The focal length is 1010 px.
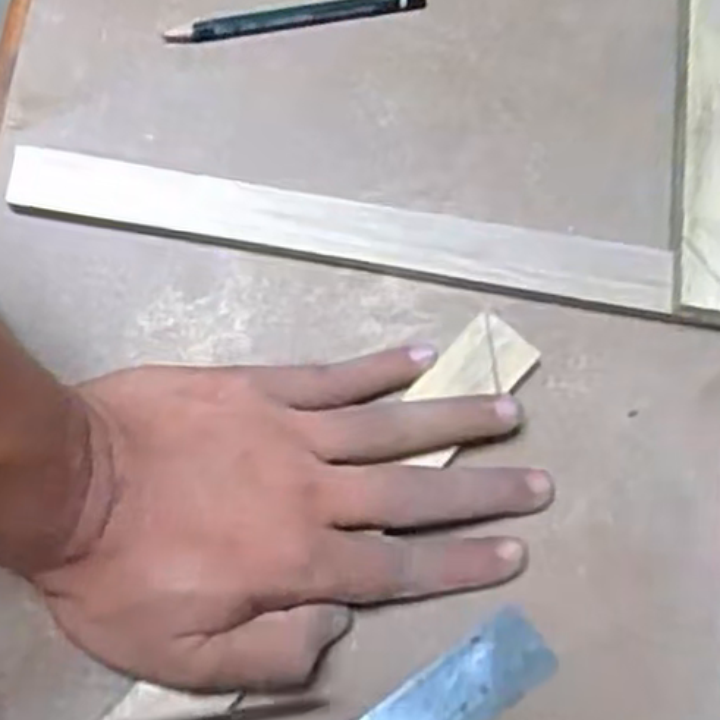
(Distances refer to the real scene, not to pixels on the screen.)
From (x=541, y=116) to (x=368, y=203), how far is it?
0.289ft

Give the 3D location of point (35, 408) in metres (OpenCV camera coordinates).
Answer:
(-0.098, 0.015, 0.298)

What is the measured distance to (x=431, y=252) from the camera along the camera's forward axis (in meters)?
0.41

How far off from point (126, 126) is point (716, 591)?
0.967 feet

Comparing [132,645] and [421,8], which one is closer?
[132,645]

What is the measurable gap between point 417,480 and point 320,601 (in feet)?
0.18

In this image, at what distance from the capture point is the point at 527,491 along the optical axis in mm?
379

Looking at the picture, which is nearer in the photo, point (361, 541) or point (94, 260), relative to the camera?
point (361, 541)

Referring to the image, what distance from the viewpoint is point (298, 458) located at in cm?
35.0

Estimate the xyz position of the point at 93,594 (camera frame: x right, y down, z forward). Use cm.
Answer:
(-8.6, 7.6, 32.1)

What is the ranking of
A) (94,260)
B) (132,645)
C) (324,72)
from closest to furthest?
(132,645), (94,260), (324,72)

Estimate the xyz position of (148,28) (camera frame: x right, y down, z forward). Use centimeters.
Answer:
(-8.9, -13.9, 41.8)

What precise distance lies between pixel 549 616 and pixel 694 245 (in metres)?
0.16

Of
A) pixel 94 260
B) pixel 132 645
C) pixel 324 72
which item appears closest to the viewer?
pixel 132 645

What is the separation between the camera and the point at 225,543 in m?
0.32

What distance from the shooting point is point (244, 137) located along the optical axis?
0.41 m

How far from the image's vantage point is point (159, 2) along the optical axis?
1.382 feet

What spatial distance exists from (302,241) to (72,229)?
9.1 centimetres

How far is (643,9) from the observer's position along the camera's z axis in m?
0.46

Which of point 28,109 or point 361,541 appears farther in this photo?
point 28,109

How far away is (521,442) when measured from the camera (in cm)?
39.7

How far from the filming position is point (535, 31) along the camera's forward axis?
0.45m

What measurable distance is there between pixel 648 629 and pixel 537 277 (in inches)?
5.57
